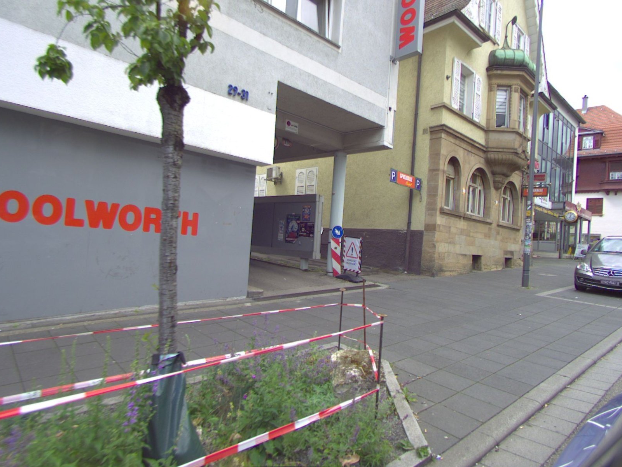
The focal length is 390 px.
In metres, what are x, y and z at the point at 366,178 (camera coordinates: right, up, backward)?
(2.03, 1.96, -14.31)

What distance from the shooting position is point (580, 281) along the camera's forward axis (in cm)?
1100

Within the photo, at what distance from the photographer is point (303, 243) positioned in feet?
37.4

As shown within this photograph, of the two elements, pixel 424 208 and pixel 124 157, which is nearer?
pixel 124 157

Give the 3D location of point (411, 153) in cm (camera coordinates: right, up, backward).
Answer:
(335, 255, -1308)

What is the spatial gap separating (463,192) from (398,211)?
229 cm

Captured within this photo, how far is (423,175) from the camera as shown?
41.7 feet

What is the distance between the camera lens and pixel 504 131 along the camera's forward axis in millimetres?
14407

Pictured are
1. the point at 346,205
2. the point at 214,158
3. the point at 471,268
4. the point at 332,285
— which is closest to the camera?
the point at 214,158

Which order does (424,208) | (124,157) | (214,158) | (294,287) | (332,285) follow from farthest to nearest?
(424,208) → (332,285) → (294,287) → (214,158) → (124,157)

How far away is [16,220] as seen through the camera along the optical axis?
15.9ft

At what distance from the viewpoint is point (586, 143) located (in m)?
39.5

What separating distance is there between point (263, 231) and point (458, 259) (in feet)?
21.3

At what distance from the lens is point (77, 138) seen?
5271 mm

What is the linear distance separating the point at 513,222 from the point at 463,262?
447cm

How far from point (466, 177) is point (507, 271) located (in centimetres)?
366

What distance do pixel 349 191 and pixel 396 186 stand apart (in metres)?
2.07

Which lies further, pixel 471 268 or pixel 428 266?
pixel 471 268

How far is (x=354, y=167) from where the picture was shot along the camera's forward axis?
14.8 m

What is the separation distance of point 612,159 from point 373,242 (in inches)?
1424

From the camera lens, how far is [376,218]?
13.9 meters

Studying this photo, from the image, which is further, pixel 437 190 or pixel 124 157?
pixel 437 190

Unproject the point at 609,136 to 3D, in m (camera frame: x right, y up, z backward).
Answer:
(28.50, 8.91, -38.48)
